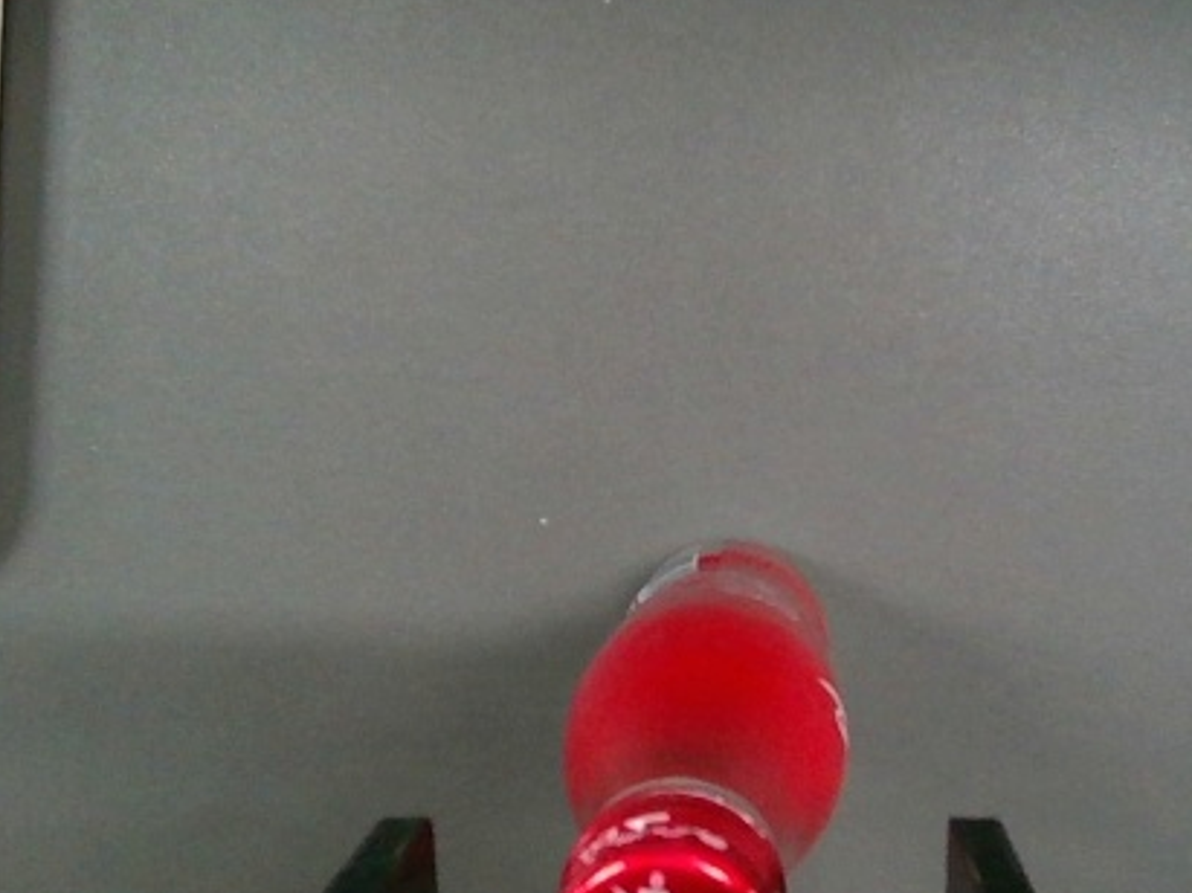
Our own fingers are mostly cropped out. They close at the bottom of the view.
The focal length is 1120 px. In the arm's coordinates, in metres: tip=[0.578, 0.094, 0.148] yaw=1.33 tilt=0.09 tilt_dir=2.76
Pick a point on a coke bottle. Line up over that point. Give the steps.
Coke bottle: at (697, 792)
Going straight down, the gripper lands at: (677, 857)
Offset right in the image: about 0.004 m
Offset up in the image: about 0.017 m
Image right, in the arm's axes = (cos(yaw), sin(yaw)) = (cos(1.33), sin(1.33)) = (0.238, 0.971)
Image up, in the arm's axes = (-sin(yaw), cos(yaw)) = (-0.971, 0.238)
Move = offset right * image right + offset up * image up = 0.004 * (0.238, 0.971) + 0.017 * (-0.971, 0.238) = (-0.016, 0.008) m
Target = tip + move = (0.578, 0.094) + (-0.016, 0.008) = (0.562, 0.102) m
Length of the move = sqrt((-0.016)^2 + 0.008^2) = 0.018 m
Lined up before the move (within 0.02 m)? 0.018 < 0.02, so yes
